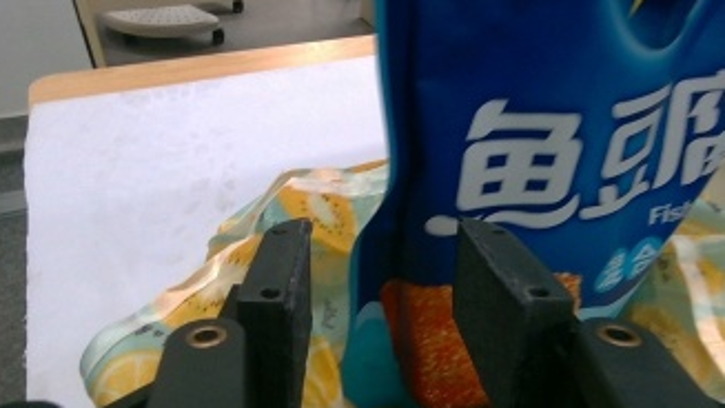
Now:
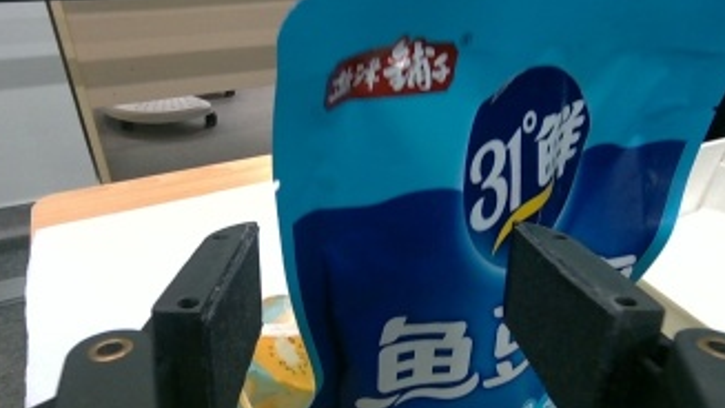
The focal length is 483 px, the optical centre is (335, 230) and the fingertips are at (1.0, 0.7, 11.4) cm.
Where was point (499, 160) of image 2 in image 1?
out of view
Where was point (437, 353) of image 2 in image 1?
[536, 161]
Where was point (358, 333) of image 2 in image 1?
[443, 118]
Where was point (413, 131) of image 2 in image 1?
out of view
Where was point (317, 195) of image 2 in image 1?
out of view
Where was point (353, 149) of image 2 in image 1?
out of view
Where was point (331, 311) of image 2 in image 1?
[413, 84]
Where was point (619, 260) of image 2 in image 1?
out of view
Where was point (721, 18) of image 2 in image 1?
out of view
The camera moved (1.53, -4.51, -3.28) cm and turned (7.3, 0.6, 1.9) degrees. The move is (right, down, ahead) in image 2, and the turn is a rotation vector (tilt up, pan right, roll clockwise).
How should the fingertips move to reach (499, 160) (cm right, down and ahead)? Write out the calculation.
Match in image 1: out of view, so can't triangulate
Estimated depth ~ 14.2 cm
Right of the camera = (x - centre x) * depth / focal length = (499 - 335) * 14.2 / 483 = 4.8 cm
Down from the camera = (y - centre y) * depth / focal length = (160 - 230) * 14.2 / 483 = -2.1 cm
Offset = (right, down, depth) - fingertips = (4.8, -2.1, 14.2) - (1.0, 0.7, 11.4) = (3.8, -2.8, 2.8) cm
Would the fingertips close on that exact spot? no
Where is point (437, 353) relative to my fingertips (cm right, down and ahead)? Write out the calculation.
Match in image 1: (536, 161)
Lens distortion: small
Corrected for the turn = (536, 161) rotated by (-7.3, -0.6, -1.9) degrees = (527, 217)
Parallax in y = 217 - 353 = -136 px
Pixels from centre = 217 - 230 = -13 px
Depth = (focal length * move down - pixels from centre * move ahead) / parallax = (483 * (-4.51) - (-13) * (-3.28)) / (-136) = (-2178.33 - 42.64) / (-136) = -2220.97 / (-136) = 16.3 cm
Right of the camera = (x - centre x) * depth / focal length = (437 - 335) * 16.3 / 483 = 3.4 cm
Down from the camera = (y - centre y) * depth / focal length = (353 - 230) * 16.3 / 483 = 4.2 cm
Offset = (right, down, depth) - fingertips = (3.4, 4.2, 16.3) - (1.0, 0.7, 11.4) = (2.4, 3.5, 4.9) cm
Would the fingertips close on that exact spot? no
